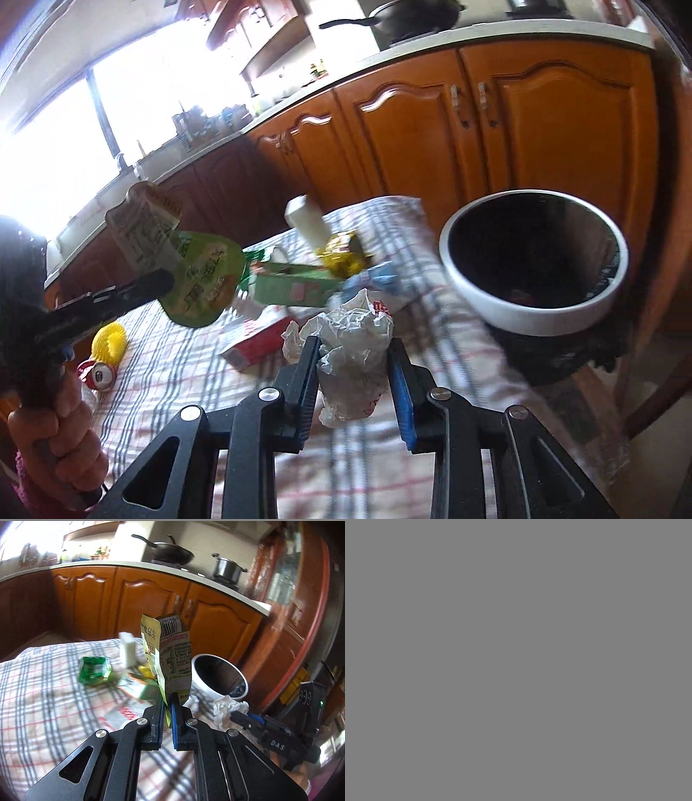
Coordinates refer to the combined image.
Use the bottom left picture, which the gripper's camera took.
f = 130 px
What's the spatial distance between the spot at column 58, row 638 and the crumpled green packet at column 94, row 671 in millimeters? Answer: 1216 millimeters
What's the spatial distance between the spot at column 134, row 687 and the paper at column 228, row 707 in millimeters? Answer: 154 millimeters
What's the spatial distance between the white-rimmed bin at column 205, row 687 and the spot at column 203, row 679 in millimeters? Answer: 184 millimeters
